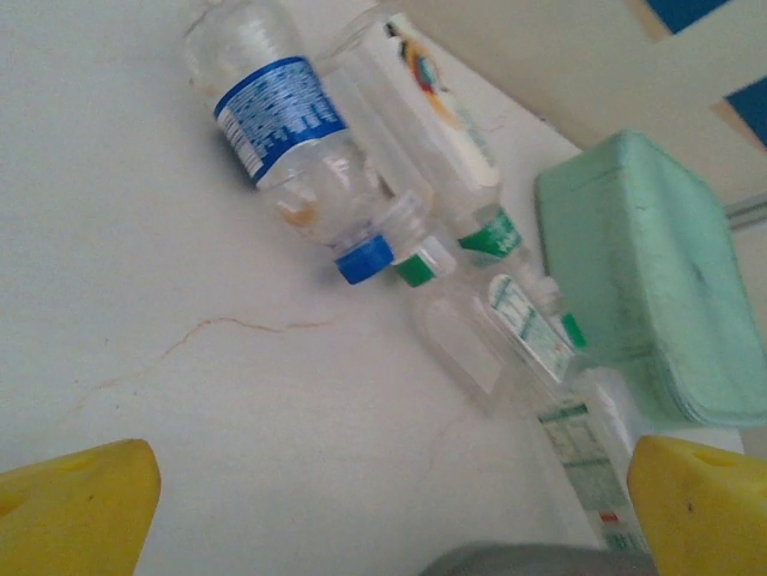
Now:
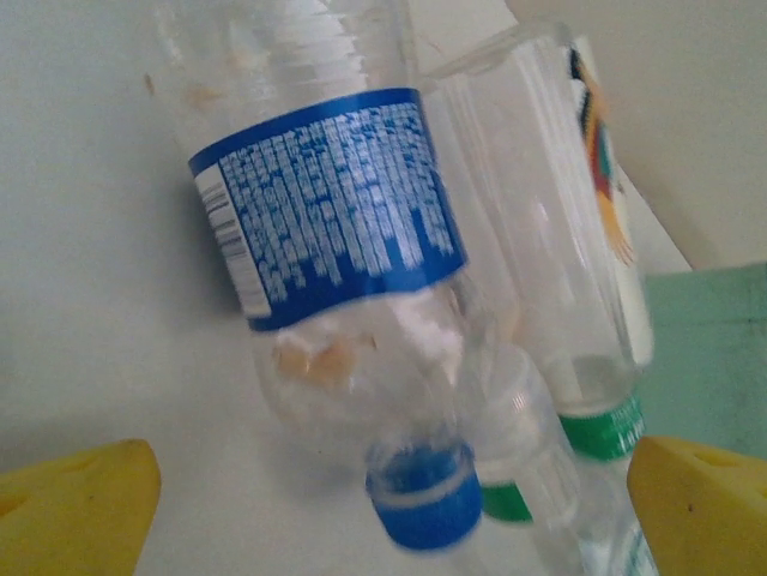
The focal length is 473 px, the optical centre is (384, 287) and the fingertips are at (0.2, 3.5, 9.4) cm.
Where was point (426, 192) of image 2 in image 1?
[317, 97]
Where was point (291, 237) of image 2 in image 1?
[262, 126]
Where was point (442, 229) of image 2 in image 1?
[330, 112]
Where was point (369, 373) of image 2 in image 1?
[311, 182]
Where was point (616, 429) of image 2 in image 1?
[494, 237]
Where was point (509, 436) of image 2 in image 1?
[406, 227]
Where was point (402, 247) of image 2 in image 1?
[309, 120]
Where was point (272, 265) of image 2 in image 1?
[258, 142]
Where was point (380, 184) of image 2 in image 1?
[294, 95]
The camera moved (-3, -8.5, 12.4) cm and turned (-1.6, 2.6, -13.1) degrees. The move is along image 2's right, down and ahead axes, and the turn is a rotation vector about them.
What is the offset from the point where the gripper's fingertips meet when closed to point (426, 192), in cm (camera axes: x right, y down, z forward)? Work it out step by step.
Match in image 1: (317, 97)
Lens distortion: small
Without the rotation = (317, 97) rotated by (1.6, -2.6, 13.1) degrees = (341, 68)
Parallax in y = 68 − 192 = -124 px
Pixels from centre = 68 − 287 = -219 px
Depth = (focal length × move down − pixels from centre × move ahead) ÷ parallax = (473 × (-8.5) − (-219) × 12.4) ÷ (-124) = (-4020.5 − (-2715.6)) ÷ (-124) = -1304.9 ÷ (-124) = 10.5 cm
Right of the camera = (x − centre x) × depth ÷ focal length = (426 − 384) × 10.5 ÷ 473 = 0.9 cm
Down from the camera = (y − centre y) × depth ÷ focal length = (192 − 287) × 10.5 ÷ 473 = -2.1 cm
From the fingertips = (right, down, depth) − fingertips = (0.9, -2.1, 10.5) − (0.2, 3.5, 9.4) = (0.7, -5.6, 1.1) cm
Between the fingers? no
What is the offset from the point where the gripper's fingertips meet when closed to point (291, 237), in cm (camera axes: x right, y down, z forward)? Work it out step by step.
Match in image 1: (262, 126)
Lens distortion: small
Without the rotation = (262, 126) rotated by (1.6, -2.6, 13.1) degrees = (280, 83)
Parallax in y = 83 − 237 = -154 px
Pixels from centre = 83 − 287 = -204 px
Depth = (focal length × move down − pixels from centre × move ahead) ÷ parallax = (473 × (-8.5) − (-204) × 12.4) ÷ (-154) = (-4020.5 − (-2529.6)) ÷ (-154) = -1490.9 ÷ (-154) = 9.7 cm
Right of the camera = (x − centre x) × depth ÷ focal length = (291 − 384) × 9.7 ÷ 473 = -1.9 cm
Down from the camera = (y − centre y) × depth ÷ focal length = (237 − 287) × 9.7 ÷ 473 = -1.0 cm
From the fingertips = (right, down, depth) − fingertips = (-1.9, -1.0, 9.7) − (0.2, 3.5, 9.4) = (-2.1, -4.5, 0.3) cm
Between the fingers? no
